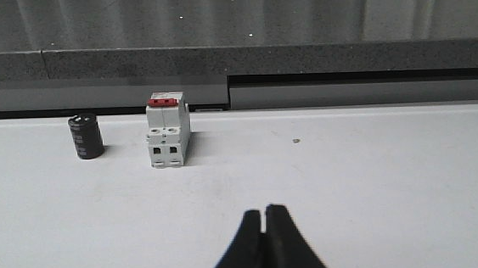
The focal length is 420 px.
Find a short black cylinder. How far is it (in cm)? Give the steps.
Position in the image: (83, 125)
Edges: (80, 114), (93, 157)
Apparent span = sqrt((93 - 80)^2 + (157 - 114)^2) = 45 px
Physical span: about 5.2 cm
Depth = focal length * physical span / apparent span = 420 * 5.2 / 45 = 48.5 cm
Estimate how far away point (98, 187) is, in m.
0.44
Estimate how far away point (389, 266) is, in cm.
33.3
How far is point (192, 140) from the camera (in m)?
0.52
